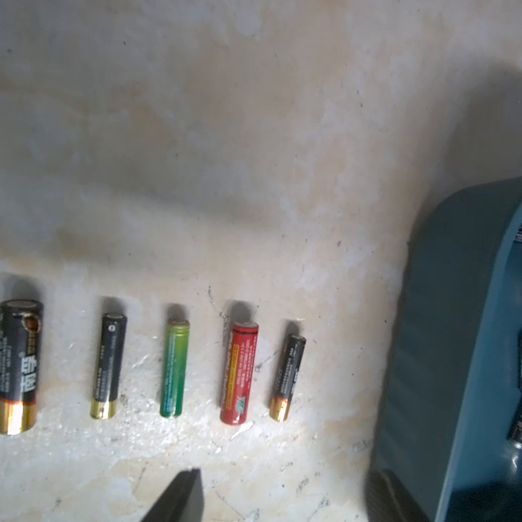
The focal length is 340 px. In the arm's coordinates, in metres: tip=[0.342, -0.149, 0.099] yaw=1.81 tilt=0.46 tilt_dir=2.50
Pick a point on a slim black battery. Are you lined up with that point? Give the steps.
Slim black battery: pixel (113, 320)
Going straight down, the gripper lands at: (240, 381)
Gap right in the image ≈ -0.051 m
Gap up in the image ≈ 0.032 m
Image right, in the arm's axes = (cos(yaw), sin(yaw)) = (cos(1.81), sin(1.81)) = (-0.237, 0.972)
Image up, in the arm's axes = (-sin(yaw), cos(yaw)) = (-0.972, -0.237)
Move = gap right * image right + gap up * image up = -0.051 * (-0.237, 0.972) + 0.032 * (-0.972, -0.237) = (-0.019, -0.057) m
New position = tip + move = (0.342, -0.149) + (-0.019, -0.057) = (0.323, -0.206) m
Length of the move = sqrt((-0.019)^2 + (-0.057)^2) = 0.060 m
Lined up (within 0.02 m)? 0.060 >= 0.02, so no
